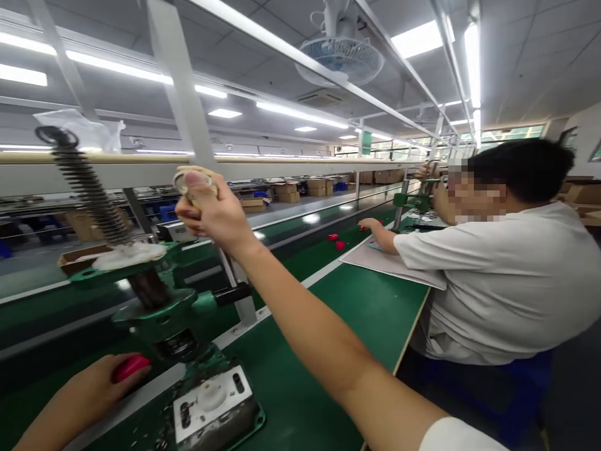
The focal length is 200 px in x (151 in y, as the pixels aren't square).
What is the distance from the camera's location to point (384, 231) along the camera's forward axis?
0.834 meters

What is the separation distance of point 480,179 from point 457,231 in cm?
20.1

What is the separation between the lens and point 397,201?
0.952m

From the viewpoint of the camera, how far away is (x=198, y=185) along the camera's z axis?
218 millimetres

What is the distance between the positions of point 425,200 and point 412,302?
1.966ft

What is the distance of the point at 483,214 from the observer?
530 mm

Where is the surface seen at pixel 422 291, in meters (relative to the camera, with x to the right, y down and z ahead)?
(0.374, 0.270, 0.578)

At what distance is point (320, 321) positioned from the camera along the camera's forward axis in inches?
9.38

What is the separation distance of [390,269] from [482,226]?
1.057ft

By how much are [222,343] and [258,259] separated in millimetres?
373

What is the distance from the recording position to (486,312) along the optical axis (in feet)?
1.779

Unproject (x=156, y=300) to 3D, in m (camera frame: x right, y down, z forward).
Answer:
(-0.139, 0.097, 0.194)

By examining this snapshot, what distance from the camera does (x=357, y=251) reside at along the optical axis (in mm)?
858

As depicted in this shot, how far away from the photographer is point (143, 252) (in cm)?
17.1

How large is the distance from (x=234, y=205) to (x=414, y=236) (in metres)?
0.596

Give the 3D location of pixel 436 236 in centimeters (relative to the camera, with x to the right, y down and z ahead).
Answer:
(41.4, 4.6, 57.3)

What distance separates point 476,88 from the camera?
1080mm
